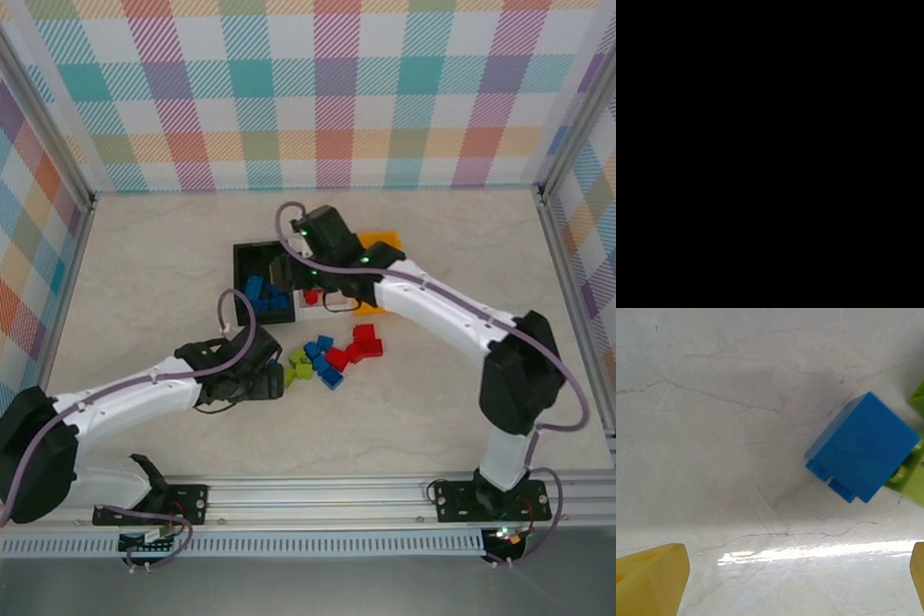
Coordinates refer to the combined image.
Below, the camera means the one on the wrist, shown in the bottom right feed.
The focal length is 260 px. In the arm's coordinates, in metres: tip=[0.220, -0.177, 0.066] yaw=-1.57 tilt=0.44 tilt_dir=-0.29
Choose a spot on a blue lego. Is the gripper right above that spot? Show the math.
Blue lego: at (863, 447)
Spot straight below the gripper: (786, 519)
Gap right in the image ≈ 0.031 m
Gap up in the image ≈ 0.040 m
Image right, in the arm's axes = (cos(yaw), sin(yaw)) = (cos(-1.57), sin(-1.57)) = (0.001, -1.000)
Image up, in the arm's axes = (-sin(yaw), cos(yaw)) = (1.000, 0.001)
Move = gap right · image right + gap up · image up = 0.031 · (0.001, -1.000) + 0.040 · (1.000, 0.001) = (0.040, -0.031) m
Target = tip + move = (0.220, -0.177) + (0.040, -0.031) = (0.260, -0.208) m
Distance to move = √(0.040² + (-0.031)²) = 0.051 m
Lined up (within 0.02 m)? 0.051 ≥ 0.02, so no
